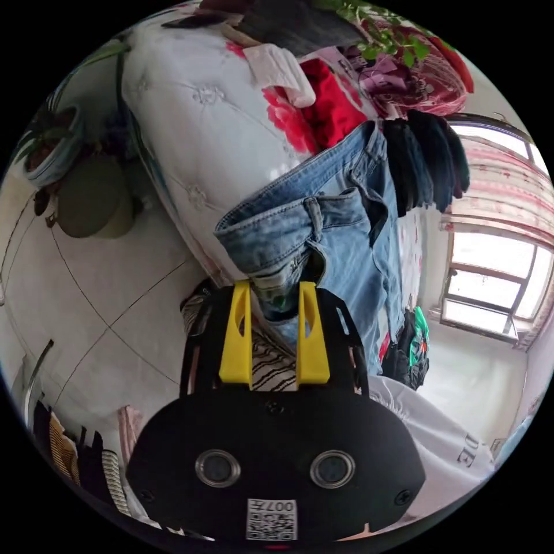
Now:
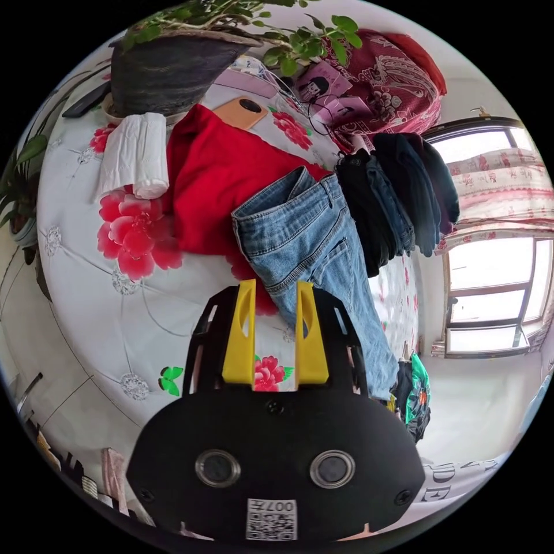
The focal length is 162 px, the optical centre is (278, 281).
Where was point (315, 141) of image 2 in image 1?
[363, 102]
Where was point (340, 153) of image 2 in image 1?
[380, 117]
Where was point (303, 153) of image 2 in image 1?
[360, 111]
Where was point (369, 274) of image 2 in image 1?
[398, 215]
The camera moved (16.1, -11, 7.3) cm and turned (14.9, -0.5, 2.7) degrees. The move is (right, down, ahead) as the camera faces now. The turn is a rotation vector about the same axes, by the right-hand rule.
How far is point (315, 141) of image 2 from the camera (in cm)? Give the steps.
Match in image 1: (363, 102)
Lens distortion: too large to triangulate
Depth by eye: about 36.6 cm
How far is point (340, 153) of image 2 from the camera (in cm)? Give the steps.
Match in image 1: (380, 117)
Lens distortion: too large to triangulate
Depth by eye: about 42.7 cm
